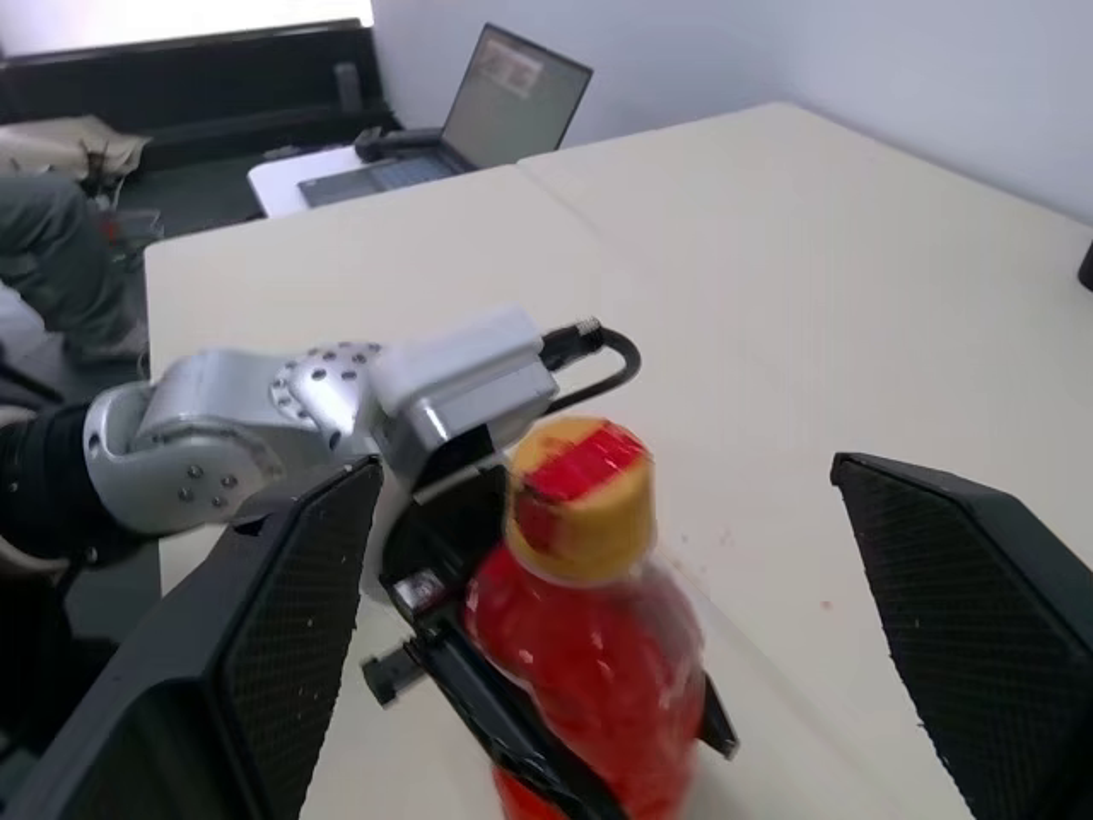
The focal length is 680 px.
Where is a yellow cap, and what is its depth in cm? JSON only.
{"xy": [583, 521], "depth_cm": 12.2}
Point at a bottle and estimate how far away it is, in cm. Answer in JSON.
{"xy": [574, 614], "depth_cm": 13.9}
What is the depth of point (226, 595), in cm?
6.5
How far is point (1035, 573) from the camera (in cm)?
6.6
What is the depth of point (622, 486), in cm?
12.4
